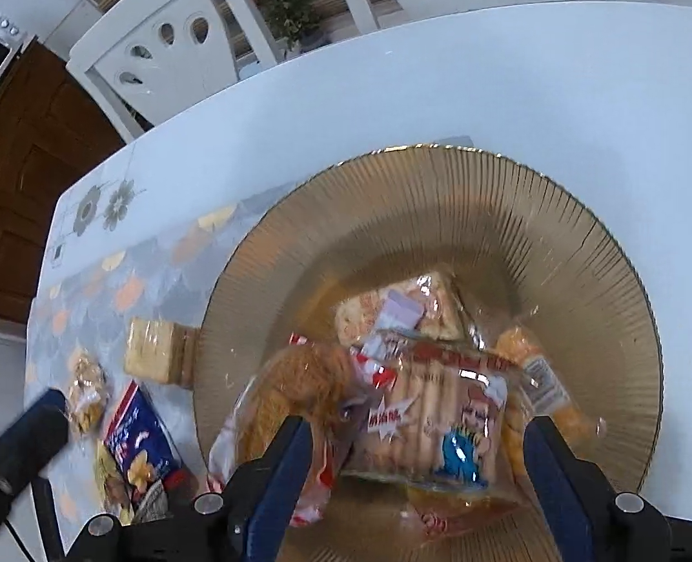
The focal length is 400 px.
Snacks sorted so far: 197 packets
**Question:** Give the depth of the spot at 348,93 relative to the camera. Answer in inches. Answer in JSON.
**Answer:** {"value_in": 14.7}

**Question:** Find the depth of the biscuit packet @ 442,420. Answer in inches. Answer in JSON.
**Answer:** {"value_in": 6.9}

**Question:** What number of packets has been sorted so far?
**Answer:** 197 packets

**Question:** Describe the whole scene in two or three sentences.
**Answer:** A large, ridged, amber-tinted glass bowl holding several wrapped snacks sits on a white table. More small wrapped snacks lie on a patterned covering to the left of the bowl. A white chair stands beyond the table, and dark gripper parts show along the lower edge of the view.

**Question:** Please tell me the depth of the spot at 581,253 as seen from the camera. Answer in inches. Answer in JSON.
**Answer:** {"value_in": 7.0}

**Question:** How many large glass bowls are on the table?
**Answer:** There is one large glass bowl.

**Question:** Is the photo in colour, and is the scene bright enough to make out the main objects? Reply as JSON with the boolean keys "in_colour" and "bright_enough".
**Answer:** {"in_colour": true, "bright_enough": true}

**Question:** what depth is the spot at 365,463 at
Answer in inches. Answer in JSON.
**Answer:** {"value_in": 7.1}

